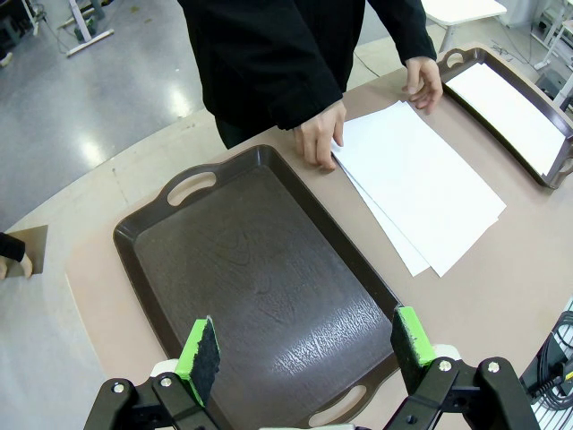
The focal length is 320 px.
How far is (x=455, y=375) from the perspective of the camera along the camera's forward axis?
86mm

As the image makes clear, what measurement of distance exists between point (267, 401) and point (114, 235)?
12.72 inches

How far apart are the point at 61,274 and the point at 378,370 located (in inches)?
60.90

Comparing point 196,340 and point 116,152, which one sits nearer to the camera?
point 196,340

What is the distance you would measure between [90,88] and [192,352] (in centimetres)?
242.3

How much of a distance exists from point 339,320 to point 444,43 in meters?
1.152

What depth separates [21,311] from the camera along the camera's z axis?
1220 mm

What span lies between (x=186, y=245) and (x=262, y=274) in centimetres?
12.2

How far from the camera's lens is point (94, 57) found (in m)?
2.032

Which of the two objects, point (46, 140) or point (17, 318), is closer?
point (17, 318)

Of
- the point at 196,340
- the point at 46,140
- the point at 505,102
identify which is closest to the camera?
the point at 196,340

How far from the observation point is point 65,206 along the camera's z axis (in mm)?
1477

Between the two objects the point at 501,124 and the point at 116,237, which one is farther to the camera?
the point at 501,124

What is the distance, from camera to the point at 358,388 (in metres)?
0.373

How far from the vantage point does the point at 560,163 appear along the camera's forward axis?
0.545m

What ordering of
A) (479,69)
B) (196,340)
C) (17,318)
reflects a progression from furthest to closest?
1. (17,318)
2. (479,69)
3. (196,340)

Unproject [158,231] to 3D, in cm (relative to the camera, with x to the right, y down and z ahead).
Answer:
(-19.7, 1.8, 47.3)

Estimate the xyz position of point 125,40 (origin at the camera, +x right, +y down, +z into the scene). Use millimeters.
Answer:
(-1291, -1439, 2105)

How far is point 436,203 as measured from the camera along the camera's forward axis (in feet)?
1.639

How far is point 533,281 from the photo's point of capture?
1.432 ft

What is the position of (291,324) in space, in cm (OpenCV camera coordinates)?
(0.7, 13.9, 41.5)

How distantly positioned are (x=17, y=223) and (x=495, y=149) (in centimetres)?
219.2

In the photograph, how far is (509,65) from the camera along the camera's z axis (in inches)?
26.26
